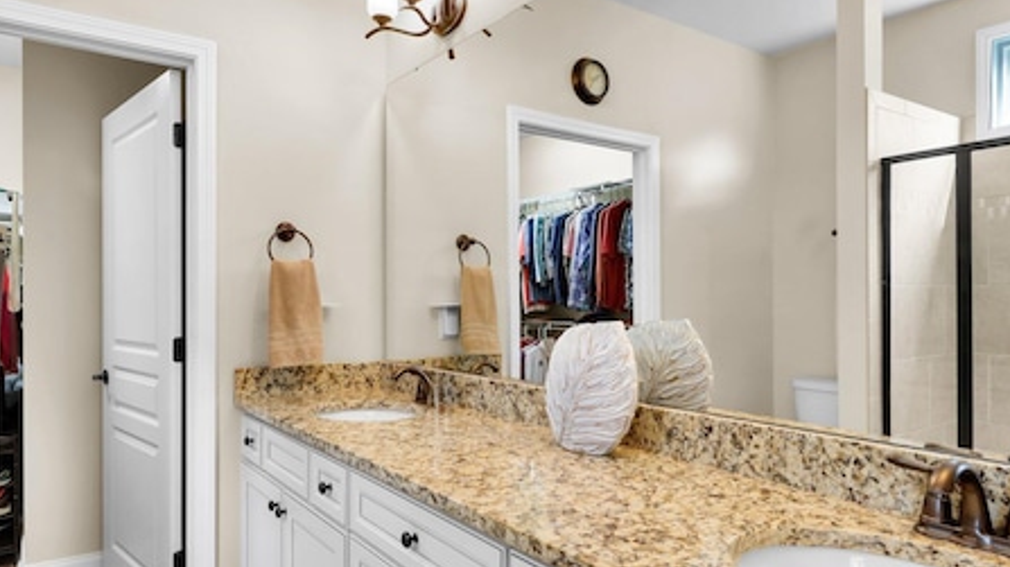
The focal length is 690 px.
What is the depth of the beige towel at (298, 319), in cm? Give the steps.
Endpoints: (295, 259), (294, 366)
Actual size ≈ 36.4 cm
Apparent size = sqrt((295 - 294)^2 + (366 - 259)^2) = 107 px
Distance from the camera = focal length * actual size / apparent size = 690 * 36.4 / 107 = 234.7 cm
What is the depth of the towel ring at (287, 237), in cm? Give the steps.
Endpoints: (266, 244), (313, 244)
Actual size ≈ 16.4 cm
Apparent size = 313 - 266 = 47 px
Distance from the camera = focal length * actual size / apparent size = 690 * 16.4 / 47 = 240.8 cm
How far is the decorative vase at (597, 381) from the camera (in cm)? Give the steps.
Endpoints: (591, 323), (591, 456)
Actual size ≈ 29.7 cm
Apparent size = 456 - 323 = 133 px
Distance from the camera = focal length * actual size / apparent size = 690 * 29.7 / 133 = 154.1 cm
